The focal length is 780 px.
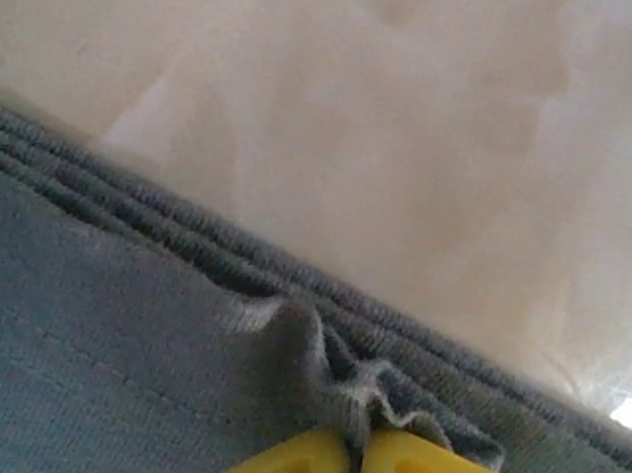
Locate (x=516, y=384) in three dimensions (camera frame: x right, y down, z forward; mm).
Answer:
(24, 18, 95)

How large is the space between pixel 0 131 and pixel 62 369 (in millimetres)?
30

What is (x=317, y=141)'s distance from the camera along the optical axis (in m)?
0.09

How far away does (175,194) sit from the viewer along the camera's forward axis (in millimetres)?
94

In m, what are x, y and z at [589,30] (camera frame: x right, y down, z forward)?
(0.028, -0.021, 0.078)

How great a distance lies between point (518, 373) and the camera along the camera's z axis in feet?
0.31

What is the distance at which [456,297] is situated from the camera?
9.2 cm

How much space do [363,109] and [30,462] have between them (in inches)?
2.54

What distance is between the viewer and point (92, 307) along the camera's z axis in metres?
0.10

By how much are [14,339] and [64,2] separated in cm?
4.2

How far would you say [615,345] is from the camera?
91mm

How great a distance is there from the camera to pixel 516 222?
0.286 feet

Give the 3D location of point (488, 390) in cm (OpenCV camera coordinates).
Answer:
(2.1, 1.8, 9.4)

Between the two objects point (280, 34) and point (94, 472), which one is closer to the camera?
point (280, 34)

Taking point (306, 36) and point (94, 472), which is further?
point (94, 472)

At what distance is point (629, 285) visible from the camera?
8.7 centimetres

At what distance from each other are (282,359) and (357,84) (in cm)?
3.4

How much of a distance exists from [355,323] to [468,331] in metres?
0.01

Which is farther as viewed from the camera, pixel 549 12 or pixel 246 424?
pixel 246 424

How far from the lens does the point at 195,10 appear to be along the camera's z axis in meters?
0.09

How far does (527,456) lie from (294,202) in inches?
1.65
